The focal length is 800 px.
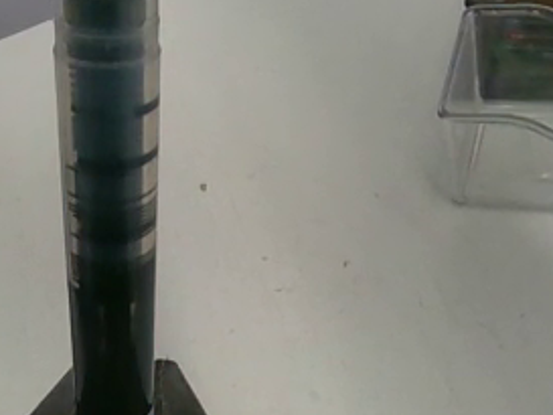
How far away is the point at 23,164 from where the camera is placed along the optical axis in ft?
1.72

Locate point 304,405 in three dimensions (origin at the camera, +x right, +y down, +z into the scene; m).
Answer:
(0.013, 0.091, 0.361)

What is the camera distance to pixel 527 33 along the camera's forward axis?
429mm

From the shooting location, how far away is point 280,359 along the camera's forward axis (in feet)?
1.25

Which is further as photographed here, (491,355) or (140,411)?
(491,355)

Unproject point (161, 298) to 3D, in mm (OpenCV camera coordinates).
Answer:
(-62, 49, 420)

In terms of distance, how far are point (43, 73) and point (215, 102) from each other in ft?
0.51

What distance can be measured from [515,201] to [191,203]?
174 millimetres

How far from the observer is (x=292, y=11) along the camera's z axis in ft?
1.88

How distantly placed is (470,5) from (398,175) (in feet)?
0.30

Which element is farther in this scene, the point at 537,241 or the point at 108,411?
the point at 537,241

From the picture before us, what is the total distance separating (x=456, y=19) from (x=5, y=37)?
38.8 cm

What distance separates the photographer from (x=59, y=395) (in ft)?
0.39

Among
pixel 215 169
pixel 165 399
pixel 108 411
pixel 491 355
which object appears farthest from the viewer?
pixel 215 169

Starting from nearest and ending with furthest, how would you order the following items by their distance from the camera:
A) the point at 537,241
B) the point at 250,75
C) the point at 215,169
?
1. the point at 537,241
2. the point at 215,169
3. the point at 250,75

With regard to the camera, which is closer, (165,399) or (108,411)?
(108,411)

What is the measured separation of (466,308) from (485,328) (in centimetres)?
1.4

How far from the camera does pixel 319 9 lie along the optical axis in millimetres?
569

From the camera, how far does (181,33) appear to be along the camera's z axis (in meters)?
0.59

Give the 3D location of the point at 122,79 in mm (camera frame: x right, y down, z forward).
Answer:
(-15, -12, 76)

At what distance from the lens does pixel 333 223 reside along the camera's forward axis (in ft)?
1.42

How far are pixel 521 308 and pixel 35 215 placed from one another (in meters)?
0.29

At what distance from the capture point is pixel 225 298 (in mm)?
412
